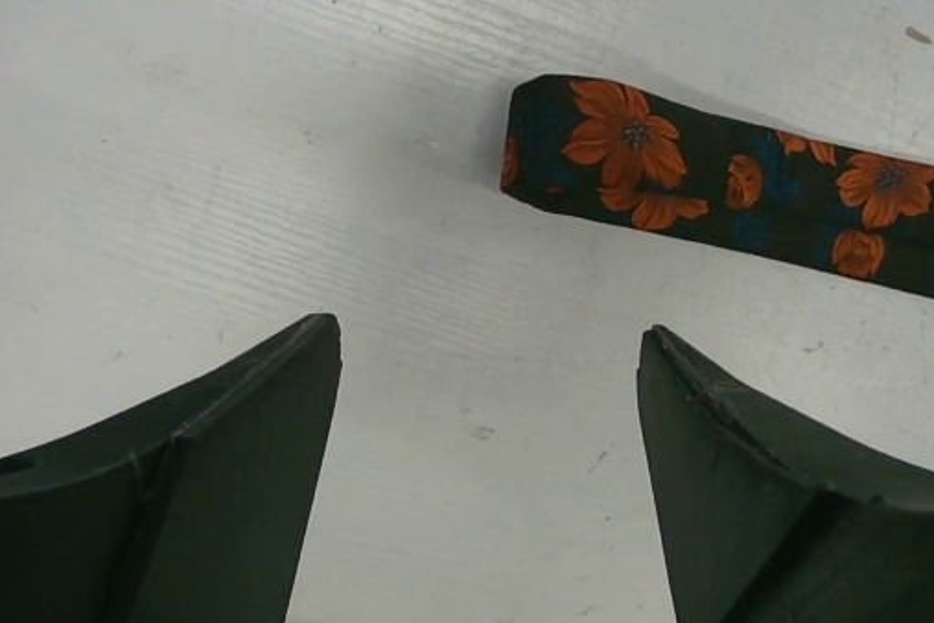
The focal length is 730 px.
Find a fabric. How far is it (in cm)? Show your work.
Position in the image: (601, 152)
Edges: (797, 262), (824, 143)
Size in the image = √((824 − 797)² + (262 − 143)²) = 122 px
Actual size ≈ 4.8 cm
Distance from the camera = focal length × actual size ÷ size in the image = 730 × 4.8 ÷ 122 = 28.7 cm
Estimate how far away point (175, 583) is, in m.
0.080
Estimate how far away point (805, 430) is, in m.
0.089
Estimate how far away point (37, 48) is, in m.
0.240
